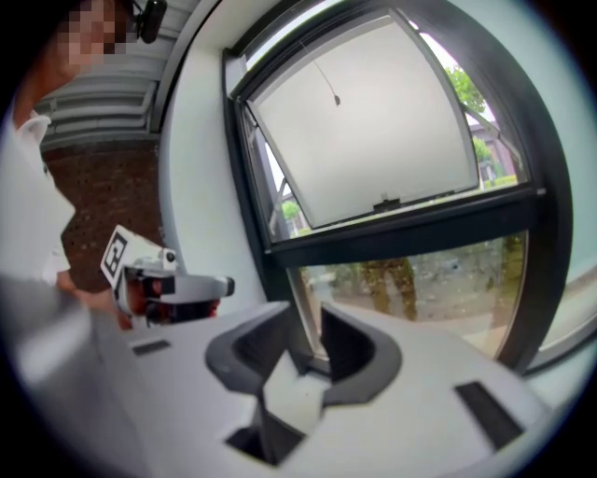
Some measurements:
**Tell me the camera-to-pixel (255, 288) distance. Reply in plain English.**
About 20.5 inches.

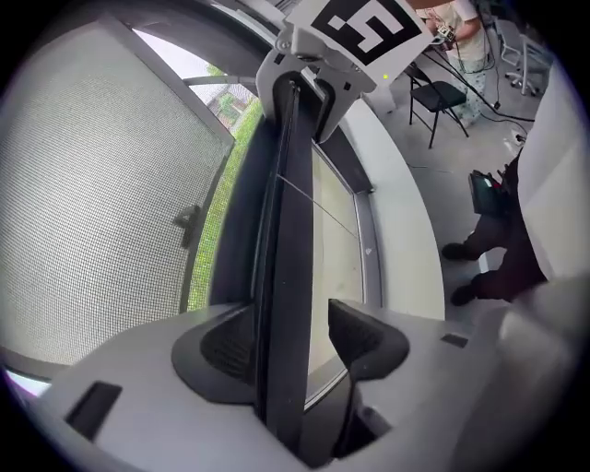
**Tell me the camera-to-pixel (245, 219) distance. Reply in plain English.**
About 4.3 inches.

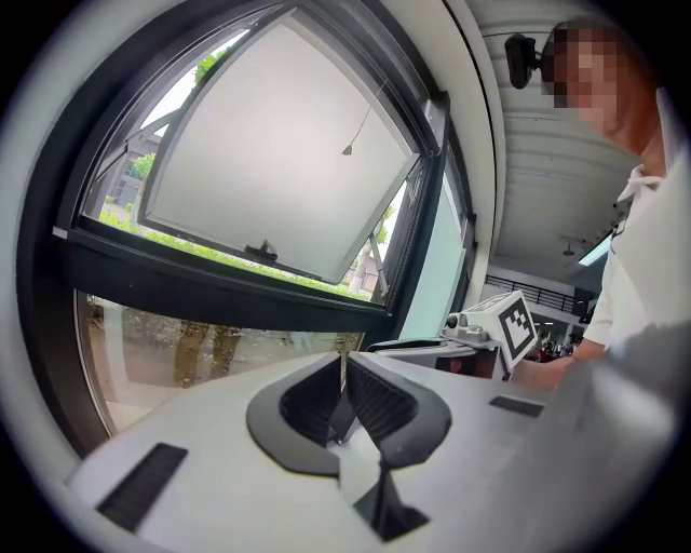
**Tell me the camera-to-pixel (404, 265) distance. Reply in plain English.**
About 23.6 inches.

